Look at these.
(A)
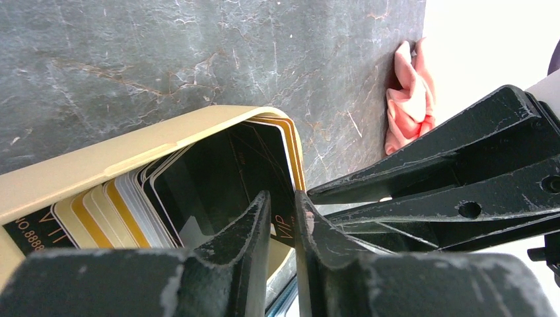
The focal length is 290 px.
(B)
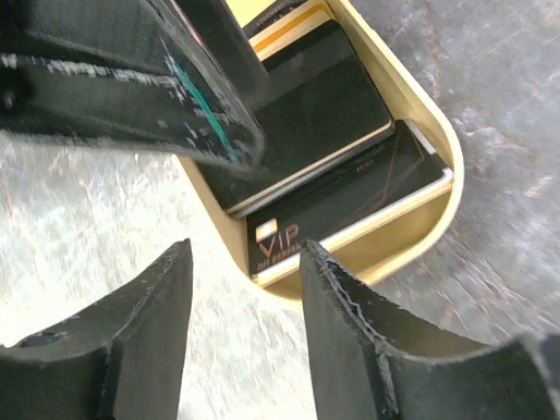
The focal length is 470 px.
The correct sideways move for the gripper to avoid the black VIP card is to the left.
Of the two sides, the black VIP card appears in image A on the left.
